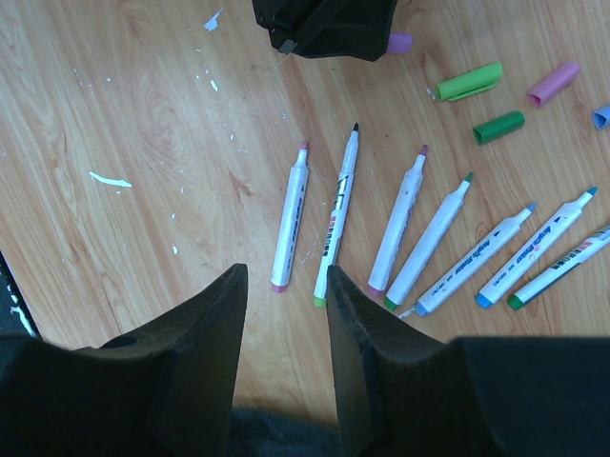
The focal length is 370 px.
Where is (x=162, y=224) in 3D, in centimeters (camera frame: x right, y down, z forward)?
(-10.7, -0.1, 28.3)

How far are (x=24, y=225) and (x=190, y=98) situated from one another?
0.168 metres

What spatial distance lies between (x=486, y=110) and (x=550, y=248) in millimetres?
110

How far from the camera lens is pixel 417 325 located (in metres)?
0.280

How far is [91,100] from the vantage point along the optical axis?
272mm

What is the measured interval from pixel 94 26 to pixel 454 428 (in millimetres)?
325

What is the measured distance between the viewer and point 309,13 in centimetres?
17.2

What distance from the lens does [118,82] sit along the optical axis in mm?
268

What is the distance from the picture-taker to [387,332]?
8.1cm

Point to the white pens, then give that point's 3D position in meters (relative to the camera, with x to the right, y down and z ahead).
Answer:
(400, 221), at (0.069, -0.003, 0.260)

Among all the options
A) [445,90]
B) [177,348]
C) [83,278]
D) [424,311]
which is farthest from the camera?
[83,278]

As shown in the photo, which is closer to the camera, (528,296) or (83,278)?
(528,296)

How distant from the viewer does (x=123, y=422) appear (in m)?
0.054

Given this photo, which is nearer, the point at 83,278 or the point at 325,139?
the point at 325,139

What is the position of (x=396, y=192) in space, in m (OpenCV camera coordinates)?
(0.068, -0.024, 0.267)

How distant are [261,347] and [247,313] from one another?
0.029 meters

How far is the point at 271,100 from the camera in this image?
26.3 cm

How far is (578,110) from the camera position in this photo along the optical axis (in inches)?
9.84
